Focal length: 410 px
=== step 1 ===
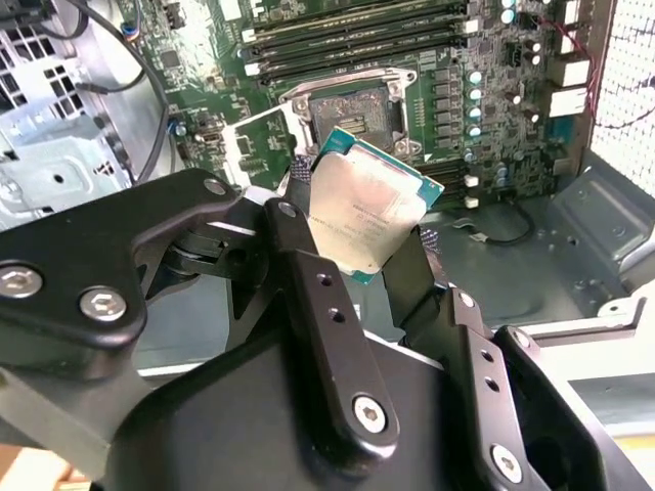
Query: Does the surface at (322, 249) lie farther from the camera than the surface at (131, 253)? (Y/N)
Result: Y
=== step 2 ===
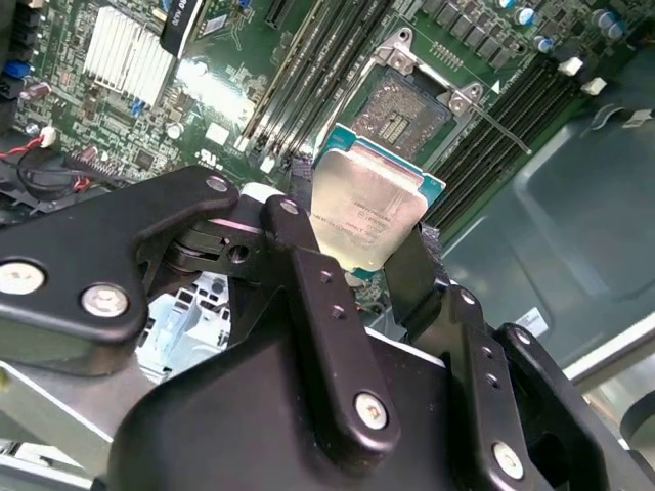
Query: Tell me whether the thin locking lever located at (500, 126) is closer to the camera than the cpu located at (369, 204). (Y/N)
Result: N
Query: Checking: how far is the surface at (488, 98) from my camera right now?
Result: 25.2 centimetres
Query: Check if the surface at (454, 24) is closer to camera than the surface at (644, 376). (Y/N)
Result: Y
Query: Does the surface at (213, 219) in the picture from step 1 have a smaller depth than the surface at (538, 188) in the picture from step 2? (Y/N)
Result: Y
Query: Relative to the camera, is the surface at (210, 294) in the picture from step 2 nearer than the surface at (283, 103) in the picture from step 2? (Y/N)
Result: N
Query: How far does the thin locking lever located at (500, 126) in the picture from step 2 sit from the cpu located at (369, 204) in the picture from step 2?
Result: 16.3 centimetres
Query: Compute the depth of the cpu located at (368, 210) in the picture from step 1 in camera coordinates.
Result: 14.6 centimetres
